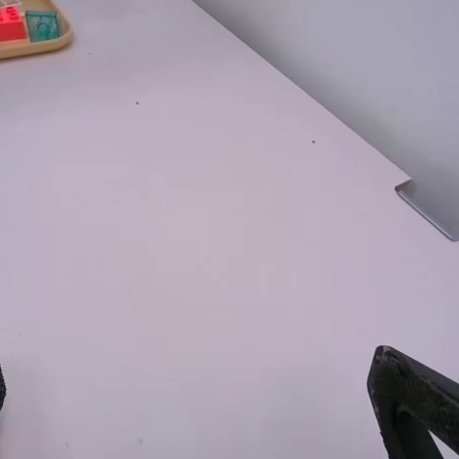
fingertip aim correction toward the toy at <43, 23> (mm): left: 153, up: 95
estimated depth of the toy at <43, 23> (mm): 410
